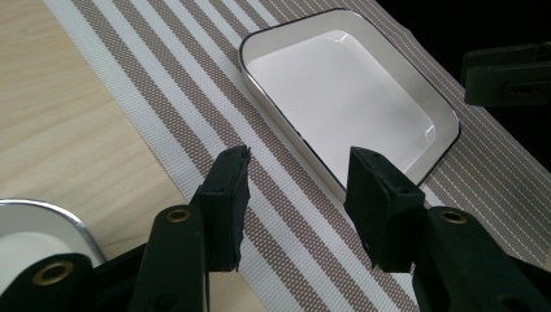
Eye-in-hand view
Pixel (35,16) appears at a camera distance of 7 inches.
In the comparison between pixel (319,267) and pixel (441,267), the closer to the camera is pixel (441,267).
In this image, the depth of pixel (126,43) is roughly 7 inches.
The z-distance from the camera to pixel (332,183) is 7 inches.
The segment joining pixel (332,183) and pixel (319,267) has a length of 2 inches.
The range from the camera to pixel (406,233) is 3 inches.
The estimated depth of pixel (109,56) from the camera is 7 inches.
